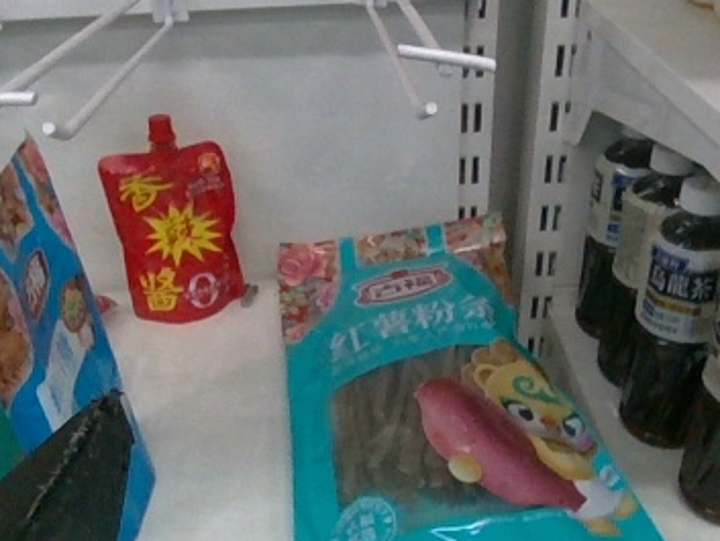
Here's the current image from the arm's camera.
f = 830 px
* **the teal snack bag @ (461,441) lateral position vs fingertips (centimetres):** right: 4.0
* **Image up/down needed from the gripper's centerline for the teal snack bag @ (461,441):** down
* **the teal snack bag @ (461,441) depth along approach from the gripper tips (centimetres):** 29.2
